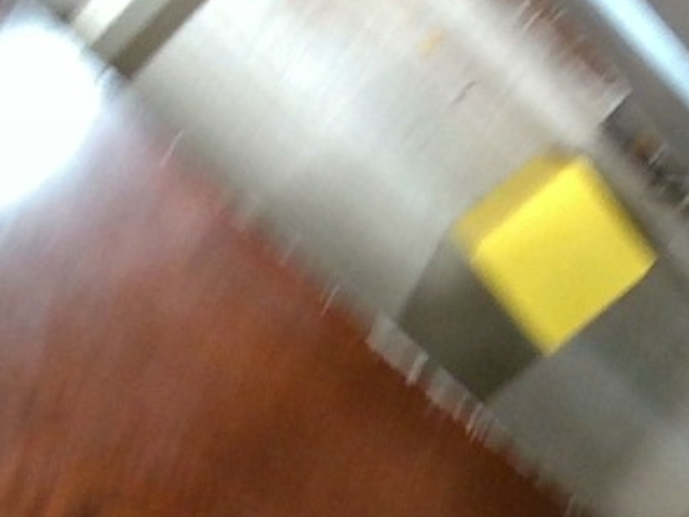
1. How far does the block at pixel (x=558, y=252) sit from the handle at pixel (x=657, y=64)?
8.1 cm.
2. How far does the surface at (x=22, y=318) sit from the surface at (x=50, y=123)?
5.6 cm.
3. How far does the surface at (x=69, y=353) sit from the surface at (x=339, y=78)?
14.4 cm.
4. How far does the surface at (x=673, y=297) sit from the surface at (x=504, y=81)?
12.1 cm.
5. The surface at (x=69, y=353) and the handle at pixel (x=657, y=64): which one is nearer to the camera?
The surface at (x=69, y=353).
6. If I'm looking through this camera, how far away is the block at pixel (x=558, y=252)?
31.9 cm.
7. Along the viewing direction, how far away is the surface at (x=22, y=318)?
27.1 cm.
8. What is the distance between the camera and the surface at (x=504, y=81)?
32.0 cm.
